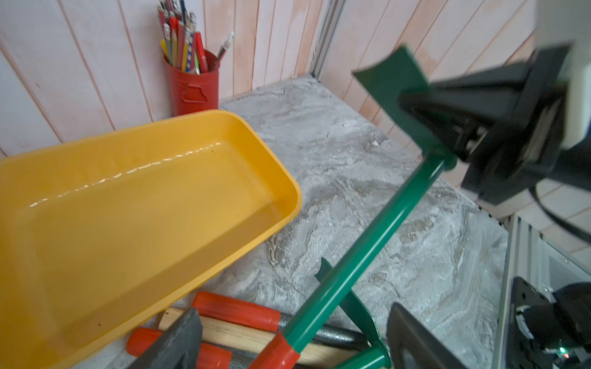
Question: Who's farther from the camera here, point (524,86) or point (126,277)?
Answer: point (126,277)

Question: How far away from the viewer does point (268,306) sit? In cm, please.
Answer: about 31.1 centimetres

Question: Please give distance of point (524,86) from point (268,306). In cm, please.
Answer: about 33.5 centimetres

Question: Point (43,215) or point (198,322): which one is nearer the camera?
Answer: point (198,322)

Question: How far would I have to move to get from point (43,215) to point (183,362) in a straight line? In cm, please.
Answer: about 36.5 centimetres

